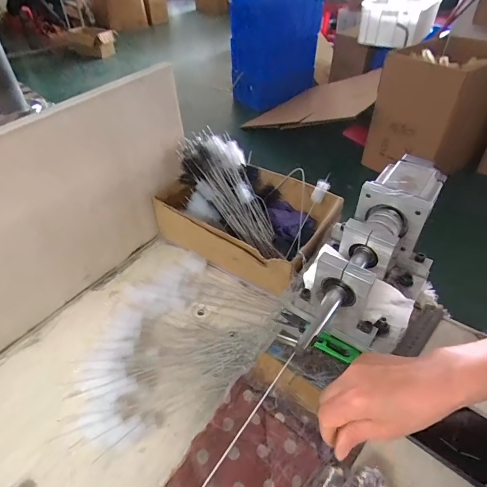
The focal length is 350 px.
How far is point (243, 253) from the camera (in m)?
0.530
